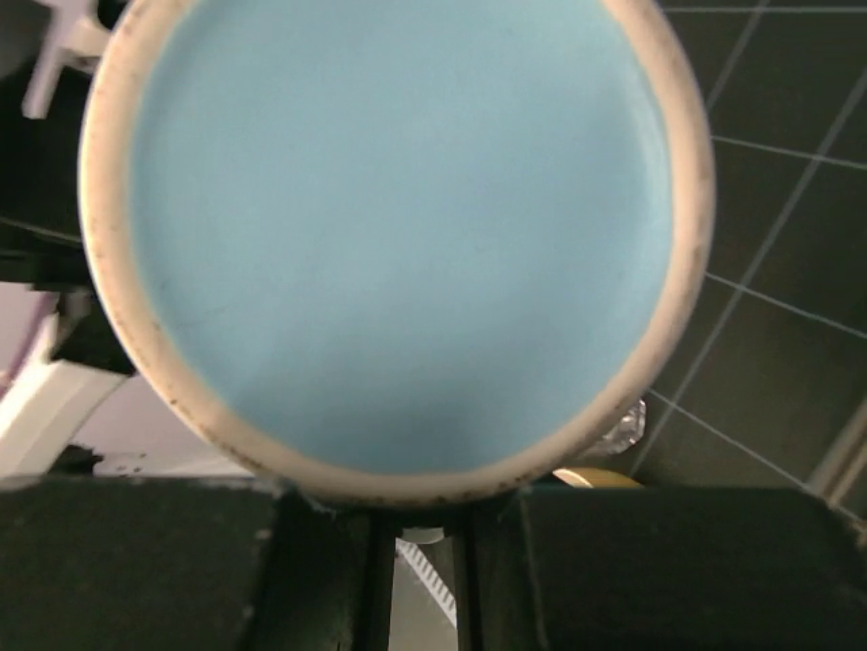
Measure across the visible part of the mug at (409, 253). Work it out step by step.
Actual size ~ 8.7 cm
Edge pixels: (87, 253), (707, 253)
Size in the image = 707 - 87 = 620 px
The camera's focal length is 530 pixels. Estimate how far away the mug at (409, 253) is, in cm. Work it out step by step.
Depth = focal length * actual size / size in the image = 530 * 8.7 / 620 = 7.4 cm
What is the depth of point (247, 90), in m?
0.074
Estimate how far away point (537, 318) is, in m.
0.075
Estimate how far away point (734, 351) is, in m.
0.411
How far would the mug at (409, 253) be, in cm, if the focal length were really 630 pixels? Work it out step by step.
Depth = focal length * actual size / size in the image = 630 * 8.7 / 620 = 8.8 cm
